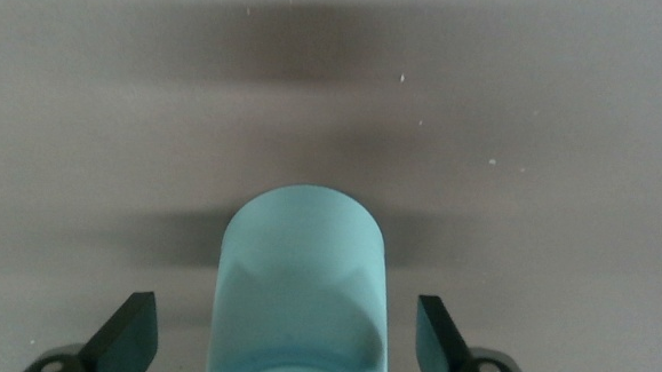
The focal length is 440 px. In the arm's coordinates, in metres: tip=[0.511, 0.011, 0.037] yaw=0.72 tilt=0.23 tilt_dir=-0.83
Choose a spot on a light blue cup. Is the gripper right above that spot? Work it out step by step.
Light blue cup: pixel (298, 343)
Where the gripper would land: (295, 244)
Error right in the picture: about 0.004 m
Error up in the picture: about 0.019 m, ignoring height (the point only appears below the landing spot because of the viewpoint)
Picture right, in the arm's axes = (cos(yaw), sin(yaw)) = (cos(0.72), sin(0.72)) = (0.752, 0.659)
Picture up, in the arm's axes = (-sin(yaw), cos(yaw)) = (-0.659, 0.752)
Move = error right * picture right + error up * picture up = 0.004 * (0.752, 0.659) + 0.019 * (-0.659, 0.752) = (-0.010, 0.017) m
New position = tip + move = (0.511, 0.011) + (-0.010, 0.017) = (0.501, 0.028) m
Length of the move = sqrt((-0.010)^2 + 0.017^2) = 0.01972 m
Lined up (within 0.02 m)? 0.01972 < 0.02, so yes
